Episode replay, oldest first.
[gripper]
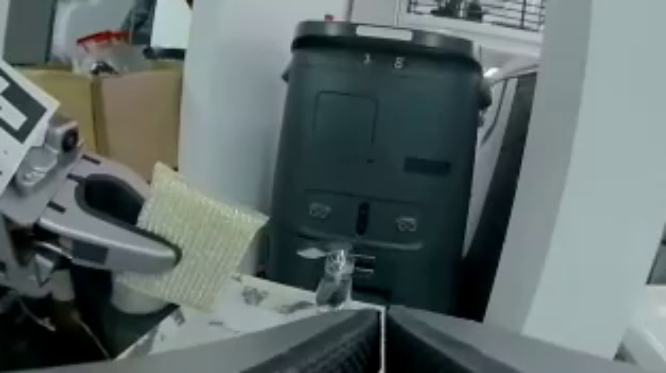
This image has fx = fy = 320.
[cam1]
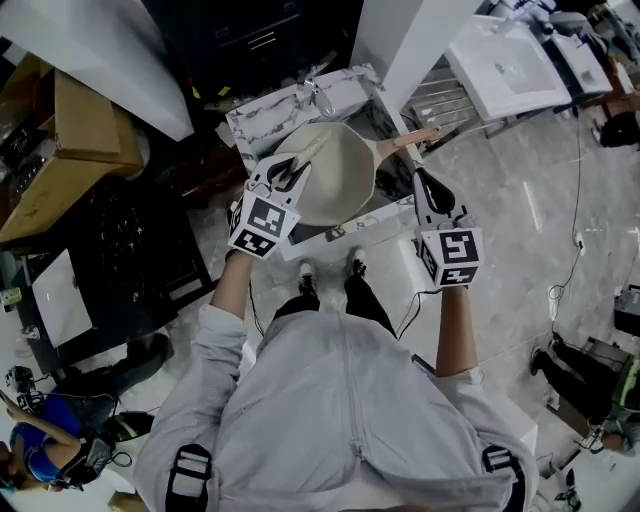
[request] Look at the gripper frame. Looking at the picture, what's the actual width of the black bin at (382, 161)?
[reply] 53.3 centimeters
